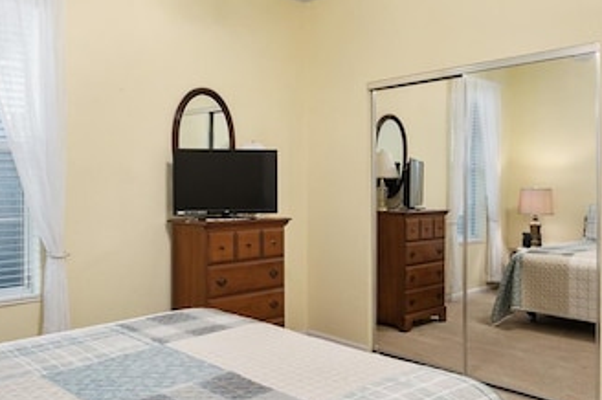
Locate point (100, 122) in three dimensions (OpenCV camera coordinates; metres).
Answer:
(-1.28, -0.50, 3.42)

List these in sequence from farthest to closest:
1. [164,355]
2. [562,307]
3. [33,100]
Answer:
1. [562,307]
2. [33,100]
3. [164,355]

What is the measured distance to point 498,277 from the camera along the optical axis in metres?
3.85

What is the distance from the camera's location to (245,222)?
3.76 meters

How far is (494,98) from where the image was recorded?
150 inches

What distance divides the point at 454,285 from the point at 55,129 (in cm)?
282

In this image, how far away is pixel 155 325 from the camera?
226 cm

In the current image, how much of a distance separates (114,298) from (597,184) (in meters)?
2.92

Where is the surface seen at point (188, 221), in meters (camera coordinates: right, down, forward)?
(-0.77, 0.14, 3.73)

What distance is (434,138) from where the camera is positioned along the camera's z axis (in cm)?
413

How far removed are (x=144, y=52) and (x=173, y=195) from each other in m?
0.99

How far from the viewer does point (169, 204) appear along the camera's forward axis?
12.6ft

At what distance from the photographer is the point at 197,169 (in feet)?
12.3

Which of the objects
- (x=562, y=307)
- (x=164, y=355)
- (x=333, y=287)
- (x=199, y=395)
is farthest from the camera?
(x=333, y=287)

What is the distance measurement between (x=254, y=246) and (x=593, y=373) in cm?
207

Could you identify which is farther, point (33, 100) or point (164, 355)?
point (33, 100)

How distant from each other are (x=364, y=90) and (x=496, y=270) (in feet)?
5.29

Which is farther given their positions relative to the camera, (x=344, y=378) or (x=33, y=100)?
(x=33, y=100)

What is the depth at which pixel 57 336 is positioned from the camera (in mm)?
2039

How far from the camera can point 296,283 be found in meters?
4.80

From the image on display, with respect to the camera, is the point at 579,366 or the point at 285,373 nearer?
the point at 285,373

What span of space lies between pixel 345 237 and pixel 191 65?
5.94 feet

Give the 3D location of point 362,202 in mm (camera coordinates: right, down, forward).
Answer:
(452, 19, 4465)
